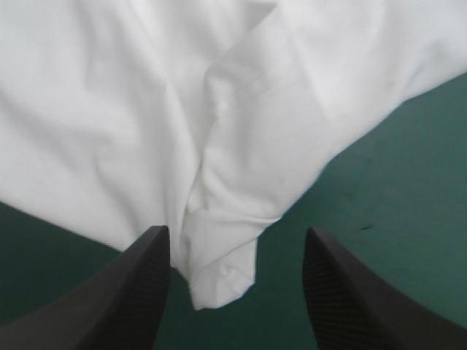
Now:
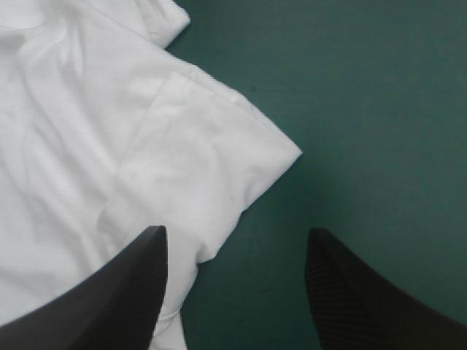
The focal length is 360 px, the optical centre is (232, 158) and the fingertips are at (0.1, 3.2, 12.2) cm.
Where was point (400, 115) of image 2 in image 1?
out of view
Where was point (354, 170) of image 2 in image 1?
out of view
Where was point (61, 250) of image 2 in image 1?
[121, 105]
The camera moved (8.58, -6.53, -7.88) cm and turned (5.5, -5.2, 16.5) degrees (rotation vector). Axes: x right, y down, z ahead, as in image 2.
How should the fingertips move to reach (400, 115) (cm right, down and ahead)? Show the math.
Same point in image 1: out of view, so can't triangulate
Depth: about 26.3 cm
Right of the camera = (x - centre x) * depth / focal length = (400 - 232) * 26.3 / 360 = 12.3 cm
Down from the camera = (y - centre y) * depth / focal length = (115 - 158) * 26.3 / 360 = -3.1 cm
Offset = (right, down, depth) - fingertips = (12.3, -3.1, 26.3) - (0.1, 3.2, 12.2) = (12.2, -6.3, 14.1) cm
Would the fingertips close on that exact spot? no
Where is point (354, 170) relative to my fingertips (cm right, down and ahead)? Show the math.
Same point in image 1: out of view, so can't triangulate
Depth: about 26.8 cm
Right of the camera = (x - centre x) * depth / focal length = (354 - 232) * 26.8 / 360 = 9.1 cm
Down from the camera = (y - centre y) * depth / focal length = (170 - 158) * 26.8 / 360 = 0.9 cm
Offset = (right, down, depth) - fingertips = (9.1, 0.9, 26.8) - (0.1, 3.2, 12.2) = (9.0, -2.3, 14.6) cm
Would the fingertips close on that exact spot? no
